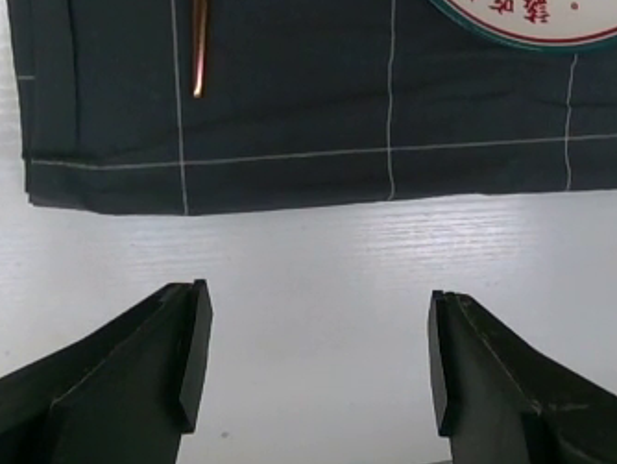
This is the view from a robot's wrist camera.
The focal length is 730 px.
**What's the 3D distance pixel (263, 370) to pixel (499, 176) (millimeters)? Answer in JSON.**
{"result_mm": 162}

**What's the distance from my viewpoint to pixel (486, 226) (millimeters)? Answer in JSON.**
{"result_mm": 387}

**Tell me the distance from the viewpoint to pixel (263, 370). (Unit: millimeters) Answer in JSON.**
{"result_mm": 394}

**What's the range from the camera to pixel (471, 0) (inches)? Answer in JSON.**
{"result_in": 12.7}

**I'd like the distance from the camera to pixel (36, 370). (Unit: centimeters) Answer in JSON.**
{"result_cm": 10.2}

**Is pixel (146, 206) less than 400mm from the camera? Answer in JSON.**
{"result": true}

